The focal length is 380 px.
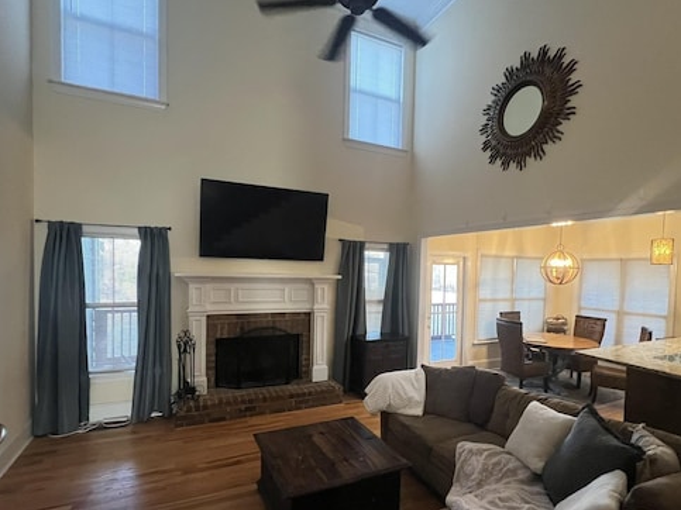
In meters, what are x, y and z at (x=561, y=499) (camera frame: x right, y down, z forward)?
(1.09, 1.20, 1.71)

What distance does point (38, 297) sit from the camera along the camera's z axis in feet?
12.0

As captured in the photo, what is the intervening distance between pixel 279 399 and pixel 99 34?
14.0ft

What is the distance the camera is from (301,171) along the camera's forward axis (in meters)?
4.91

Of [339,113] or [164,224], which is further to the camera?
[339,113]

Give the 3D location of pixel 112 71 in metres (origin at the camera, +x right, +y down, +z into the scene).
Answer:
(-2.36, -1.87, 4.15)

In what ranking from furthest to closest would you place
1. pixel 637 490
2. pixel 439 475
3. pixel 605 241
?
pixel 605 241, pixel 439 475, pixel 637 490

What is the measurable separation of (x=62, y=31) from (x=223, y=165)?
1.86 metres

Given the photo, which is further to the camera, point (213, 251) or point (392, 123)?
point (392, 123)

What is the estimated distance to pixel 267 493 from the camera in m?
2.42

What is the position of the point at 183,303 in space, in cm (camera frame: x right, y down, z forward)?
(-177, 58, 428)

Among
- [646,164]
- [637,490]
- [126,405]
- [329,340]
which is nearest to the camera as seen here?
[637,490]

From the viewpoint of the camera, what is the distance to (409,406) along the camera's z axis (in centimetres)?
301

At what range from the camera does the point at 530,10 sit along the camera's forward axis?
3.88 meters

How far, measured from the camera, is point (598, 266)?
6.64m

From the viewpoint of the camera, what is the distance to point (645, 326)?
5.86 m

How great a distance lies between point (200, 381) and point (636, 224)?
23.1 feet

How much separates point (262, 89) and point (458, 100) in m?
2.39

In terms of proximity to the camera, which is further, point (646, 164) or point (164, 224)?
point (164, 224)

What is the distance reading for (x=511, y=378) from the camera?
5573mm

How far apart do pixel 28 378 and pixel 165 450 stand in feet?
5.03

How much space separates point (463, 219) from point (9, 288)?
453cm

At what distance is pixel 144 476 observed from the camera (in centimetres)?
281
